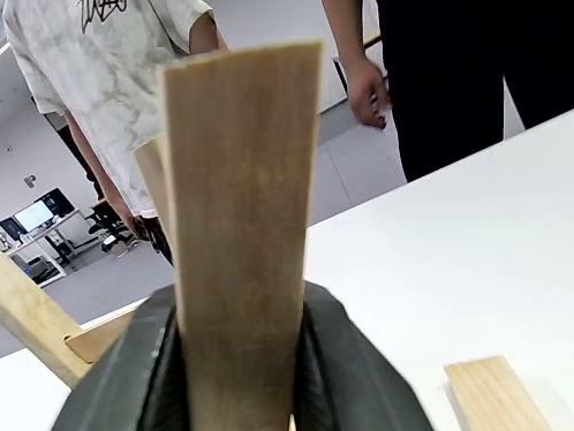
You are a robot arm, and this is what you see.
Checking the spot at x=295, y=229 against the spot at x=406, y=229, the one with less depth is the spot at x=295, y=229.
Of the spot at x=278, y=209 and the spot at x=543, y=346, the one with the larger depth is the spot at x=543, y=346.
Looking at the spot at x=73, y=89 and the spot at x=550, y=363, the camera sits closer to the spot at x=550, y=363.
The vector from the spot at x=544, y=197 to the spot at x=543, y=346 has a length of 17.3 centimeters.
Along the camera's viewing axis, the spot at x=544, y=197 is 35.3 centimeters out.
